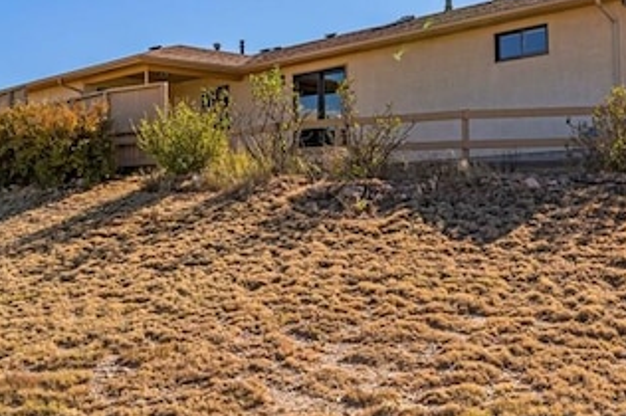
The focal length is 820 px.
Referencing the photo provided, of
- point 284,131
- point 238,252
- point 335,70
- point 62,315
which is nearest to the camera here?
point 62,315

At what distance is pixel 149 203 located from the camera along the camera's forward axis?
13147 millimetres

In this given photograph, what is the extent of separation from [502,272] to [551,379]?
271 cm

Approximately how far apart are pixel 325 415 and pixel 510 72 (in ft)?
37.2

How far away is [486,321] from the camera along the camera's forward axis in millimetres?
7497

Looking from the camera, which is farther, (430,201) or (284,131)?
(284,131)

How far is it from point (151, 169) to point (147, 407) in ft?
33.9

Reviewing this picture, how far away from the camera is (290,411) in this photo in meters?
5.95

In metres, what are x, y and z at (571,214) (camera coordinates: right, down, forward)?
(3.29, 0.08, 10.48)

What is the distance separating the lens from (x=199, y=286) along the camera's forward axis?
9.08 m

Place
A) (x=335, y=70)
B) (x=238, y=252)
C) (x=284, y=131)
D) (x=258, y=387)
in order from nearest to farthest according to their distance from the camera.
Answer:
(x=258, y=387), (x=238, y=252), (x=284, y=131), (x=335, y=70)

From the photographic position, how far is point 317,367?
265 inches

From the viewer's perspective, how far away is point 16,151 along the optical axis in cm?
1603

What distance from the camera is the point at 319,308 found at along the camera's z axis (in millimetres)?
8103

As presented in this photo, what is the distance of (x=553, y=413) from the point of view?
18.4ft

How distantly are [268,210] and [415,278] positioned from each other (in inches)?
136

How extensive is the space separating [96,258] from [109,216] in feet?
6.88

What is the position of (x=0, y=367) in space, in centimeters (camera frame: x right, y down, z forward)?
(-273, 139, 715)

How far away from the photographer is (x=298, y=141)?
14.0 metres

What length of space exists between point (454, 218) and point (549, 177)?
2.18 metres

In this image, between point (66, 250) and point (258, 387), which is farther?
point (66, 250)

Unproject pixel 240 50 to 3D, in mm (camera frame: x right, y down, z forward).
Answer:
(-2251, -4903, 25174)
